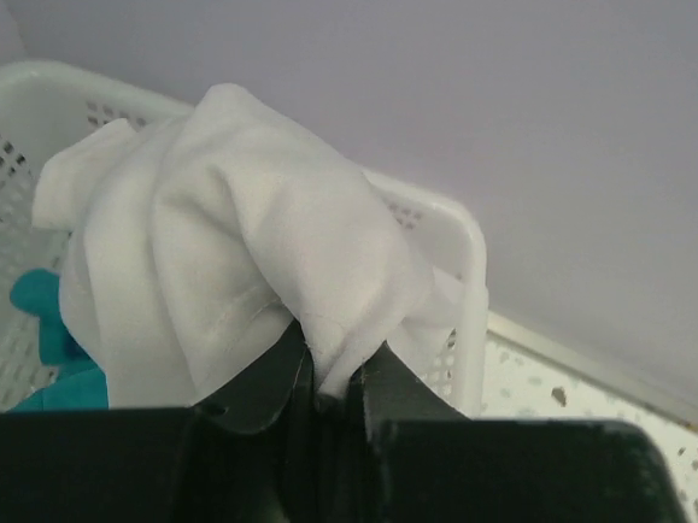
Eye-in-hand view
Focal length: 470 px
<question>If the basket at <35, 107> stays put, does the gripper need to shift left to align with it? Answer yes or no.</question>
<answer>yes</answer>
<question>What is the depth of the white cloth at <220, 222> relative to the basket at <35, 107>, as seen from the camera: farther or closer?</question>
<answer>closer</answer>
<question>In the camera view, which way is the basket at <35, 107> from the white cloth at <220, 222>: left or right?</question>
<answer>left</answer>
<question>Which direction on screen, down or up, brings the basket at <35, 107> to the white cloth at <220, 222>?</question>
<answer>down</answer>
